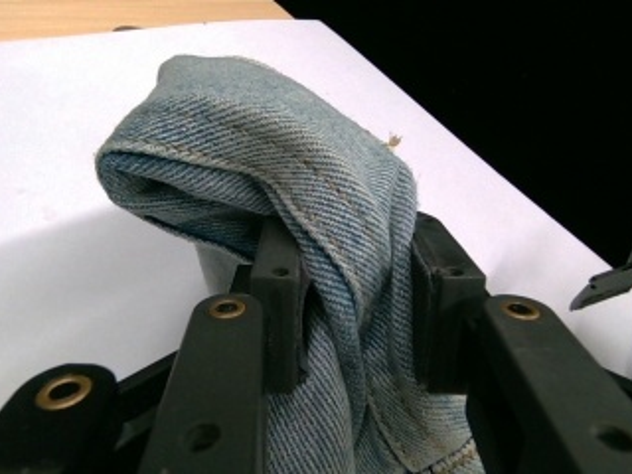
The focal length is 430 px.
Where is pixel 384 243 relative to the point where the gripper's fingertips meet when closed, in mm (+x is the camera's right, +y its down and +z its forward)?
(5, -6, -19)

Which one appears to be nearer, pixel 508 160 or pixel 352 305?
pixel 352 305

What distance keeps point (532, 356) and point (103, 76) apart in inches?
13.40

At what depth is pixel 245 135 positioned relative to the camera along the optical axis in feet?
0.30

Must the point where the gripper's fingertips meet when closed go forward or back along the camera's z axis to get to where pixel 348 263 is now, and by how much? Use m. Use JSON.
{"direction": "back", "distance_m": 0.022}

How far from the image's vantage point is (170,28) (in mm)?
390

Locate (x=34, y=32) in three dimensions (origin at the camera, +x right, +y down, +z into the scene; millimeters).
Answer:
(-219, -159, 332)

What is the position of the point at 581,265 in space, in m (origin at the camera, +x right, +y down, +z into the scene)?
(0.283, 0.030, 0.452)

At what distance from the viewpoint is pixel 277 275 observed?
0.08m

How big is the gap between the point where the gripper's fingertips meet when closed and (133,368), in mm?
138

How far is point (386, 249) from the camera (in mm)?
95

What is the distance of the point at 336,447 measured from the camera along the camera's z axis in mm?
87

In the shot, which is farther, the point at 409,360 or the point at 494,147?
the point at 494,147

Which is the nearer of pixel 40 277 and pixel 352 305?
pixel 352 305

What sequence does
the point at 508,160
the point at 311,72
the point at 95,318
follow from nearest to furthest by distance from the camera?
the point at 95,318
the point at 311,72
the point at 508,160

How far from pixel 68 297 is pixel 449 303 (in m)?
0.19

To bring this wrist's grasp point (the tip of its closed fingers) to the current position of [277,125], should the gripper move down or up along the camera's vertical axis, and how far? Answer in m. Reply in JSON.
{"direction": "up", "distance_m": 0.031}

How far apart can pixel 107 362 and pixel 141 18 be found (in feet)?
1.13

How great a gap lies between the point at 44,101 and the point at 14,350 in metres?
0.17

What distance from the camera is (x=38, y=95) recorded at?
0.902ft

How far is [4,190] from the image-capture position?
0.23 metres

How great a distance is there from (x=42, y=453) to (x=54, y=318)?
17.2cm

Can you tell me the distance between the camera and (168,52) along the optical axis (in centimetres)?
36.5

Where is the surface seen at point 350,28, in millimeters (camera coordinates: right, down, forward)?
(86, -519, 1064)

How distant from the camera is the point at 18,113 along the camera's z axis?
260mm

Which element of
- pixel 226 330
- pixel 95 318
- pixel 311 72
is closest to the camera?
pixel 226 330

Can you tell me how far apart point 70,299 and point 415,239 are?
0.589ft
